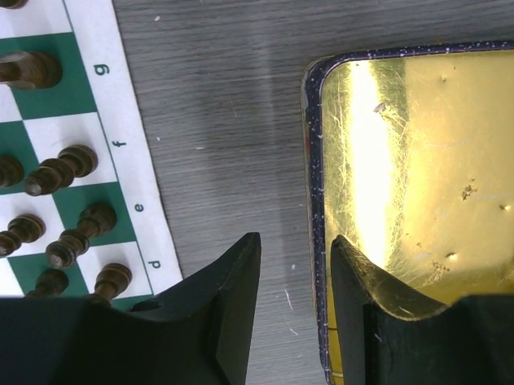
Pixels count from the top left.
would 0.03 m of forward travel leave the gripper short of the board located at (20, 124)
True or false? True.
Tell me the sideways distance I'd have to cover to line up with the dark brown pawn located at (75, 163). 0.107 m left.
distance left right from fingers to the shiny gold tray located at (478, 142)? 0.105 m right.
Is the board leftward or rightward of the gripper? Left.
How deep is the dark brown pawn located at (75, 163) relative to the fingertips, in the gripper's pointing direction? 0.042 m.
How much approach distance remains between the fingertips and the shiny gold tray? 0.071 m.
